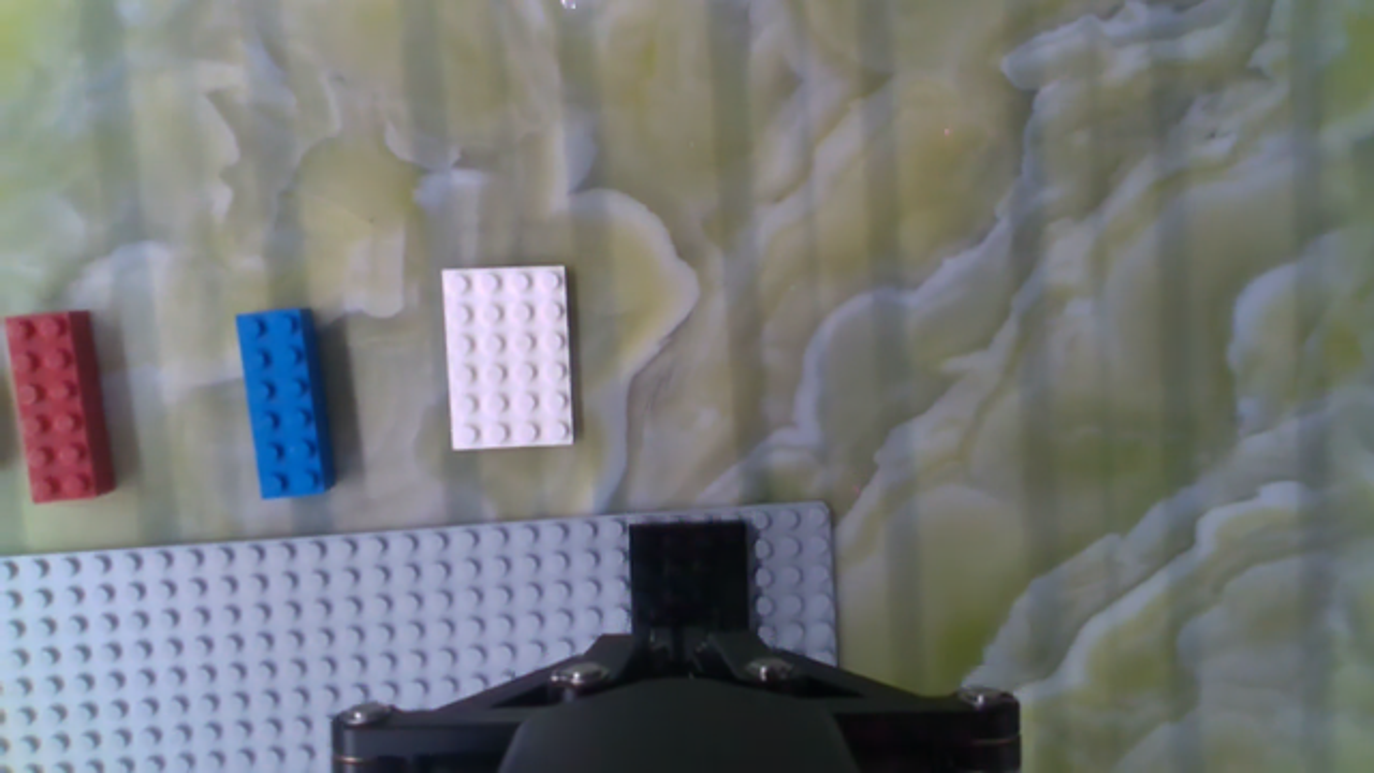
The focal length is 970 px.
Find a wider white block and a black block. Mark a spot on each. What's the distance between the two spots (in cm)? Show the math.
Wider white block: at (509, 357), depth ≈ 25.8 cm
Black block: at (688, 578), depth ≈ 26.4 cm
Gap in the image plane ≈ 7.6 cm
Depth gap = 26.4 − 25.8 = 0.6 cm
Straight-line distance = √(gap in the image plane² + depth gap²) = √(7.6² + 0.6²) = 7.6 cm
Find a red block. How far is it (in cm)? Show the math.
Position in the image: (52, 404)
Opposite edges: (47, 311), (72, 499)
Span in the image = √((72 − 47)² + (499 − 311)²) = 190 px
True span ≈ 4.7 cm
Depth = focal length × true span ÷ span in the image = 970 × 4.7 ÷ 190 = 24.0 cm
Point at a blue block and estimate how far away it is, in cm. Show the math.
Position in the image: (284, 402)
Opposite edges: (273, 309), (300, 497)
Span in the image = √((300 − 273)² + (497 − 309)²) = 190 px
True span ≈ 4.8 cm
Depth = focal length × true span ÷ span in the image = 970 × 4.8 ÷ 190 = 24.5 cm
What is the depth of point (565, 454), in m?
0.26
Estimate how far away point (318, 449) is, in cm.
25.0
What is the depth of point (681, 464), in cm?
26.6
